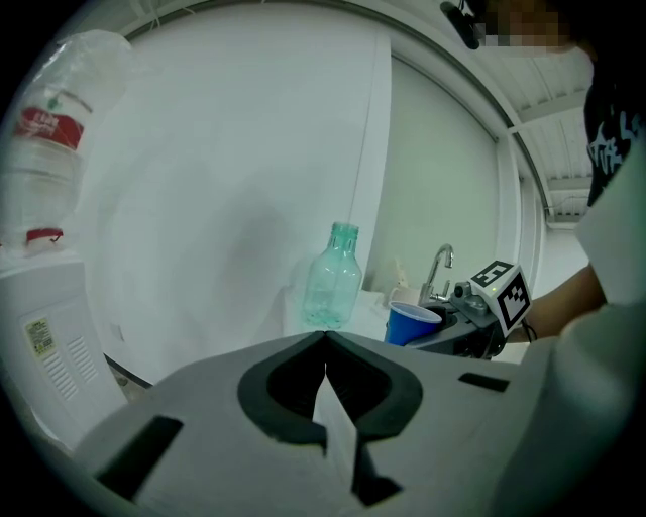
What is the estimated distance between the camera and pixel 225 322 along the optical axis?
44.0cm

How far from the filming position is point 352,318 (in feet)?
1.31

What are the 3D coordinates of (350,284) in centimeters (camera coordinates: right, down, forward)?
(6.3, 6.2, 34.9)

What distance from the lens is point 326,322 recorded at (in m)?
0.34

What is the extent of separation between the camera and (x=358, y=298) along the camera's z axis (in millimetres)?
492

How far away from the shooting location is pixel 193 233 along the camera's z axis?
390 millimetres

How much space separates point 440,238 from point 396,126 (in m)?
0.69

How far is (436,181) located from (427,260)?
47.1 cm

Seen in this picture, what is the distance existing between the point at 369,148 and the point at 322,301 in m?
0.53

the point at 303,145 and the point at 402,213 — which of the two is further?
the point at 402,213

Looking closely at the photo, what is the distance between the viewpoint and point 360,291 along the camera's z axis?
0.51 m

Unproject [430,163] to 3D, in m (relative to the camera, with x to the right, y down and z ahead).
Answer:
(0.625, -0.555, 0.699)

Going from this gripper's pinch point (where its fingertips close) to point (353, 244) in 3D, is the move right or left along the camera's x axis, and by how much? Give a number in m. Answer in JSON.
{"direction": "right", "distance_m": 0.063}

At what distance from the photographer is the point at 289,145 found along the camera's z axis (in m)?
0.41

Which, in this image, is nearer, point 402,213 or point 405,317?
point 405,317

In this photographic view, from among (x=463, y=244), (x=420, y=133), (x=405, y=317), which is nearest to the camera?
(x=405, y=317)

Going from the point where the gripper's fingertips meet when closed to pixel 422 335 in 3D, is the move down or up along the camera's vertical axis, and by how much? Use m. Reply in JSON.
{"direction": "down", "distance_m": 0.038}

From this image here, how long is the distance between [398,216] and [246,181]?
656 millimetres

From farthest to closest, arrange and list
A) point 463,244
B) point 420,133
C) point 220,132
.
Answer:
point 463,244 → point 420,133 → point 220,132

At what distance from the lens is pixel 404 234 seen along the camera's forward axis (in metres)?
0.70

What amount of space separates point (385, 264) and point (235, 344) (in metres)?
0.70

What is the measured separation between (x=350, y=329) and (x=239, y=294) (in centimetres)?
34.9

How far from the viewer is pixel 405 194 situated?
26.79 inches

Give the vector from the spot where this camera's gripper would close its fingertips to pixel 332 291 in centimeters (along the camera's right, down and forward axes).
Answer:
(1.1, 2.1, 21.8)

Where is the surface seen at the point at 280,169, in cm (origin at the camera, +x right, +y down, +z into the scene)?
(-13.4, -27.2, 41.9)

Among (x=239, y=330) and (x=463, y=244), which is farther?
(x=463, y=244)

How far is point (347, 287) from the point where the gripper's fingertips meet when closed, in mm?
241
